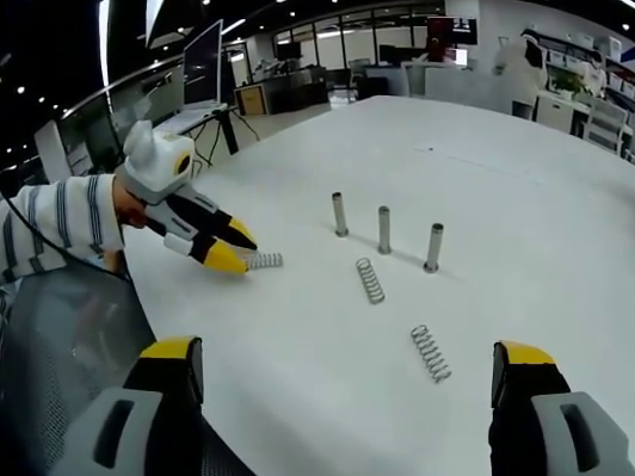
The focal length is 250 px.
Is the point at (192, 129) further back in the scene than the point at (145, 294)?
yep
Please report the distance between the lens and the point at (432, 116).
70.2 centimetres
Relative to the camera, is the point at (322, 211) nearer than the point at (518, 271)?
nope
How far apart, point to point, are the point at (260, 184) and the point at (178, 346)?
42.6 centimetres
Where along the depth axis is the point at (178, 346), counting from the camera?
8.6 centimetres
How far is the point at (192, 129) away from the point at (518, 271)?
70.5 centimetres
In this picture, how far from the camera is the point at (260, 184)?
48.2 centimetres
